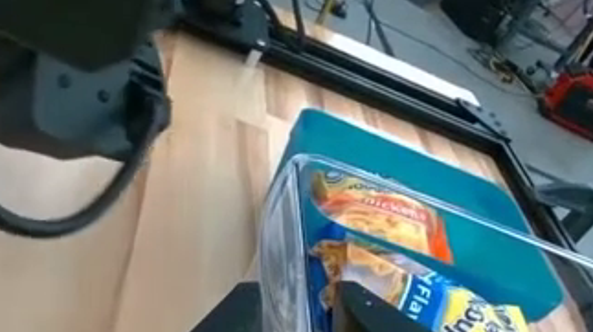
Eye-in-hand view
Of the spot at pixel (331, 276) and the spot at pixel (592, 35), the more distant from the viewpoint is the spot at pixel (592, 35).
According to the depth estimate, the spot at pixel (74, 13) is 0.167 m from the camera.
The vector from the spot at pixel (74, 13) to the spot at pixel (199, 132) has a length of 0.303 m.
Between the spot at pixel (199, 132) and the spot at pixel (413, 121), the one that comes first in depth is the spot at pixel (199, 132).
